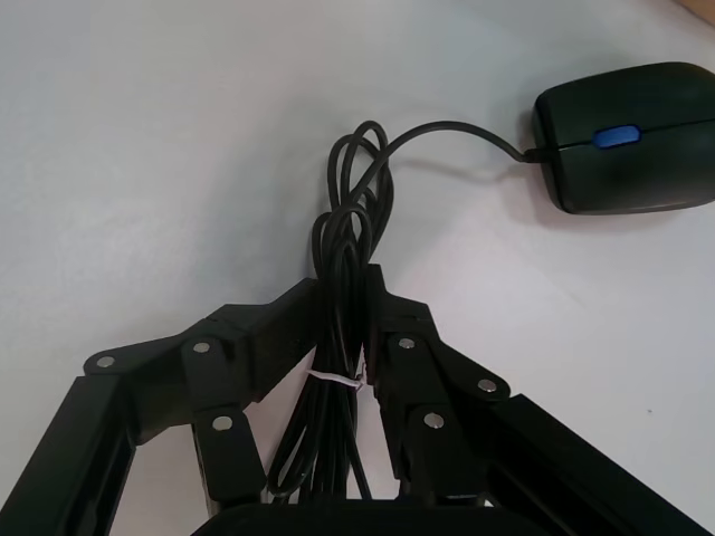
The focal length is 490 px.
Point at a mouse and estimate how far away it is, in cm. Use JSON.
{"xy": [644, 140], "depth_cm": 19.0}
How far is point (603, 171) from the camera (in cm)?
19.4
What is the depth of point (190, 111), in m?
0.180
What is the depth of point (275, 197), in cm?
18.4
